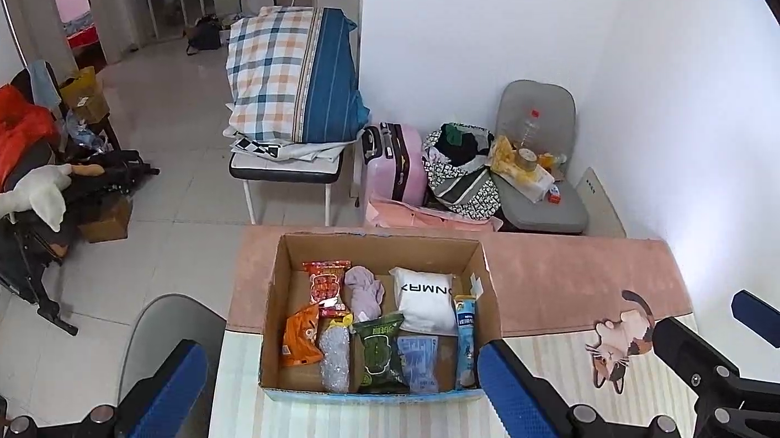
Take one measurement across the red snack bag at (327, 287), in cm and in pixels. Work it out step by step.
True span ≈ 10.0 cm
Edges: (326, 260), (330, 317)
Span in the image = √((330 − 326)² + (317 − 260)²) = 57 px
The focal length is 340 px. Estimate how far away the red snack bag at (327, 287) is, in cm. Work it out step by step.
Depth = focal length × true span ÷ span in the image = 340 × 10.0 ÷ 57 = 59.6 cm
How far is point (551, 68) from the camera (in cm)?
101.9
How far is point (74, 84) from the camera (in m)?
2.037
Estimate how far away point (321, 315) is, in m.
0.543
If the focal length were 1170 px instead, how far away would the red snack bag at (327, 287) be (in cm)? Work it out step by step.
Depth = focal length × true span ÷ span in the image = 1170 × 10.0 ÷ 57 = 205.3 cm
